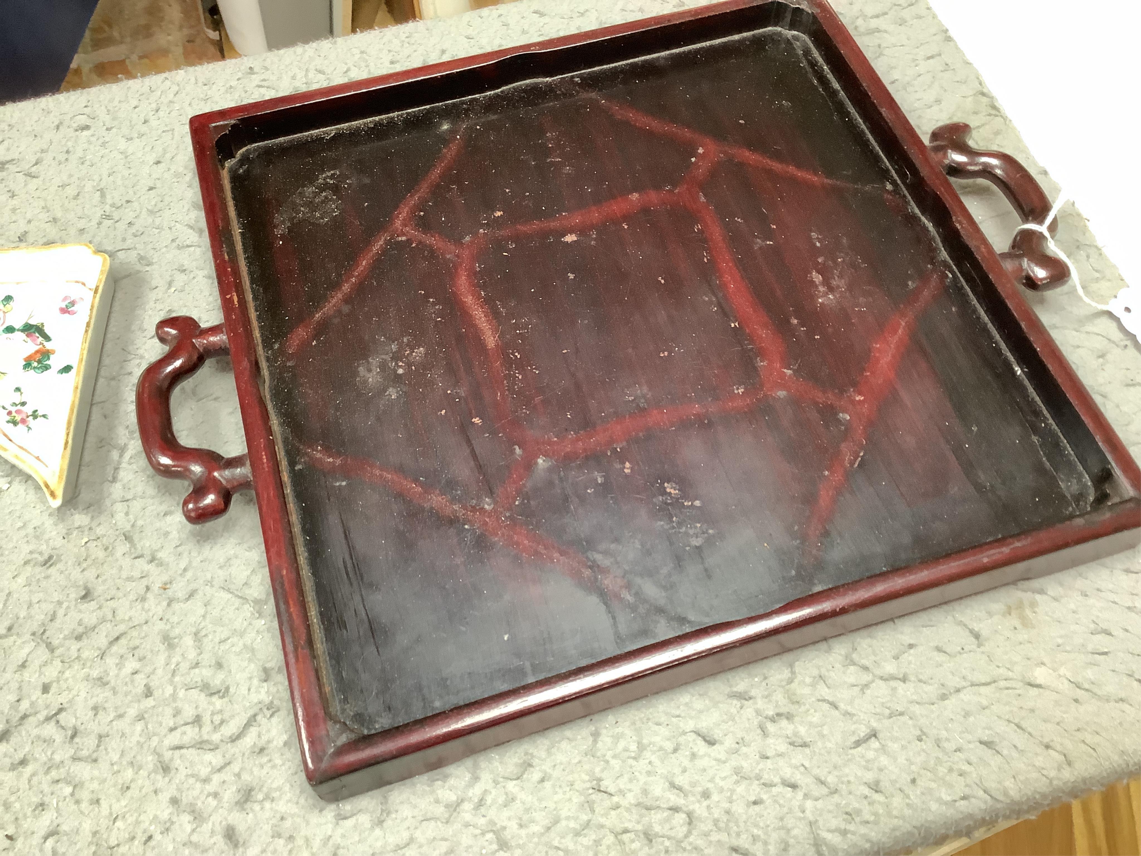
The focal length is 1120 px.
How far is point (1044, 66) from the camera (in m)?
0.580
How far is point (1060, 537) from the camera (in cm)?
45.9
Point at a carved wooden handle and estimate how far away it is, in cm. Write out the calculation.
Position in the image: (160, 425)
Endpoints: (167, 320), (205, 520)
Size in the image = sqrt((205 - 167)**2 + (520 - 320)**2) = 204 px
Physical size ~ 9.0 cm
Distance = focal length * physical size / size in the image = 1120 * 9.0 / 204 = 49.4 cm
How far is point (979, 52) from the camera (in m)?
0.632
